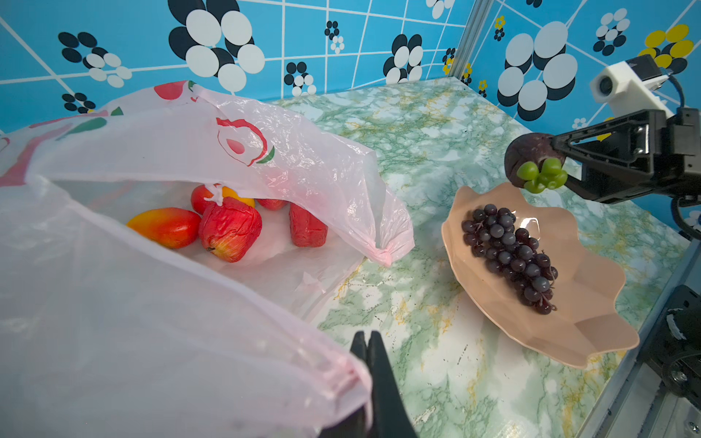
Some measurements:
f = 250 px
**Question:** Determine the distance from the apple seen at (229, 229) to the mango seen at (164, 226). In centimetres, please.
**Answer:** 8.0cm

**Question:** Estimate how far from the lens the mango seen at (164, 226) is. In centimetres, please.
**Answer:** 29.5cm

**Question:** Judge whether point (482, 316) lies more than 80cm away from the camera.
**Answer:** no

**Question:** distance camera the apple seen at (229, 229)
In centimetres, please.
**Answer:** 29.2cm

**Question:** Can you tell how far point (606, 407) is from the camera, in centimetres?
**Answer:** 29.0cm

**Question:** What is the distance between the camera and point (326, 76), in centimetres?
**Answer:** 64.7cm

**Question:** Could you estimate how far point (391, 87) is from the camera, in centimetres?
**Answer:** 71.5cm

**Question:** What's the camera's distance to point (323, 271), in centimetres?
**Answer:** 33.3cm

